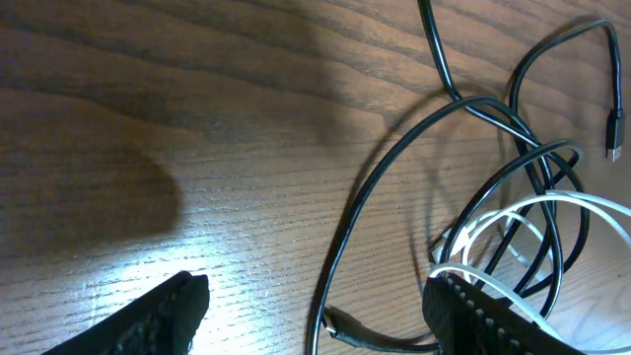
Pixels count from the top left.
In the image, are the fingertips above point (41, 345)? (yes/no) yes
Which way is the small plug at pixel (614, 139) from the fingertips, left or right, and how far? right 25 centimeters
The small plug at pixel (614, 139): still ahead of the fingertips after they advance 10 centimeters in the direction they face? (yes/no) yes
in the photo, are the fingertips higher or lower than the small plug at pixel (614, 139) lower
